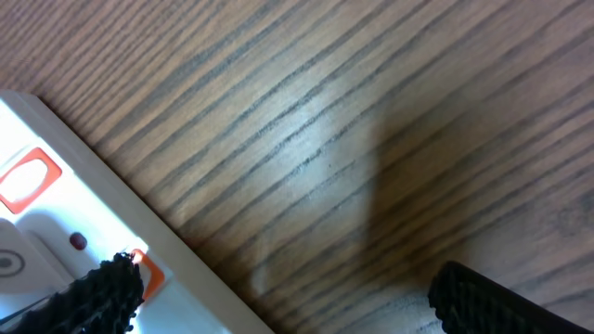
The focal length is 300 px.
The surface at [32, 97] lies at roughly 12.8 centimeters from the camera.
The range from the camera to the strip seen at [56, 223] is 10.5 centimeters.
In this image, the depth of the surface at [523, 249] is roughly 9.8 centimeters.
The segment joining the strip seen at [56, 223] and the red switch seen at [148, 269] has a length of 3.7 centimeters.
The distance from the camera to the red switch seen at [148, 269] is 10.3 centimeters.
